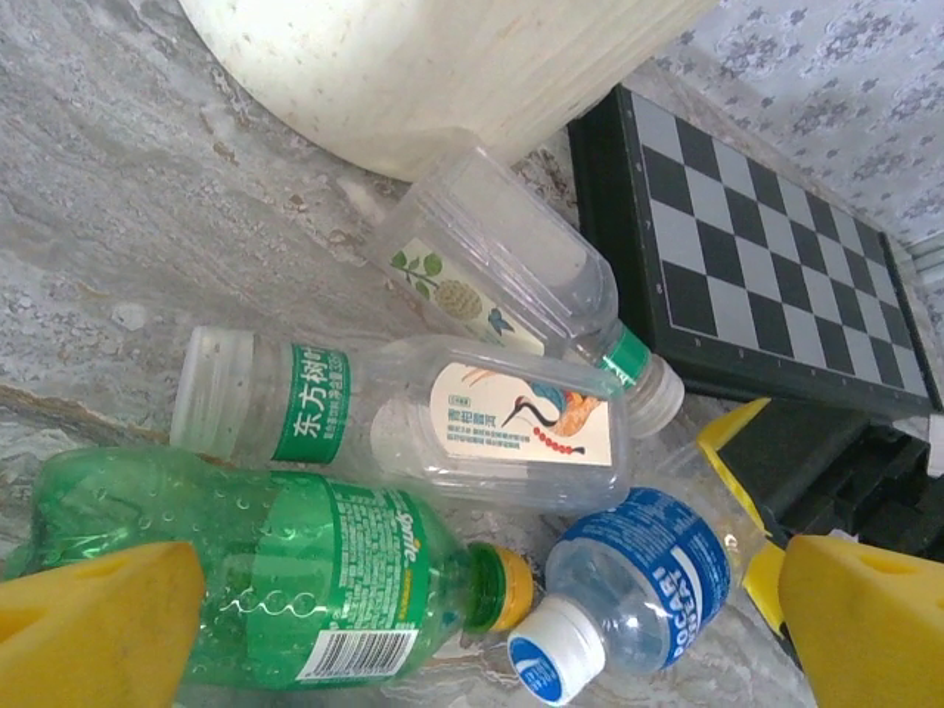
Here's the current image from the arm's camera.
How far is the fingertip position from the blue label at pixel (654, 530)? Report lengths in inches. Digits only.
6.1
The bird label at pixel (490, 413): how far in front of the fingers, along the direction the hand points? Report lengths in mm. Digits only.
101
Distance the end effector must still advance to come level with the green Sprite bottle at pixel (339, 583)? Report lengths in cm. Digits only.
4.3
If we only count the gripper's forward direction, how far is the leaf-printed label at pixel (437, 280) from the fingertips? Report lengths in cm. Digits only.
16.3
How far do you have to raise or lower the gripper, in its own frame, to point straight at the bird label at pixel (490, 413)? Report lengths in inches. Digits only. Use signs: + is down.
1.2
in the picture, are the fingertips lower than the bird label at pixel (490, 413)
yes
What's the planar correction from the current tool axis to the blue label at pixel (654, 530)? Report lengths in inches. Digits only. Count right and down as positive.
2.6, 3.5
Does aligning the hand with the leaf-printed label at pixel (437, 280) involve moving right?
no
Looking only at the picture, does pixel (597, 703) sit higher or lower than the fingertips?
lower
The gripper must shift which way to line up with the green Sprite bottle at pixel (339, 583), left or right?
left
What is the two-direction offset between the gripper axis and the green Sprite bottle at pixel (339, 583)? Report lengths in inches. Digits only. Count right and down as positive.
-1.5, 1.9
